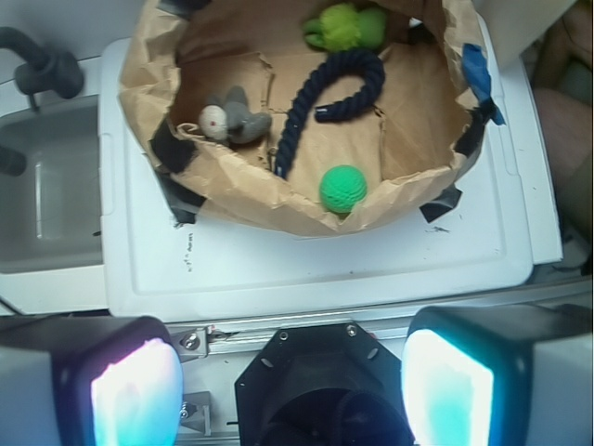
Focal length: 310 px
1. Could you estimate how far pixel 252,419 is from the camera? Round it.
around 25 cm
2. Which one is deeper in the image, pixel 151,112 or pixel 202,310?
pixel 202,310
3. Along the viewing direction, how far away is pixel 465,33? Round it.
around 19 cm
4. Checking: how far is pixel 31,198 from my camera right now? Round it.
around 37 cm
5. How much distance separates the camera from pixel 531,218? Round it.
around 29 cm
6. Give the depth of pixel 303,23 relative to the camera. Round it.
around 29 cm
7. How far does pixel 303,23 sit from pixel 31,198? Round it.
around 39 cm
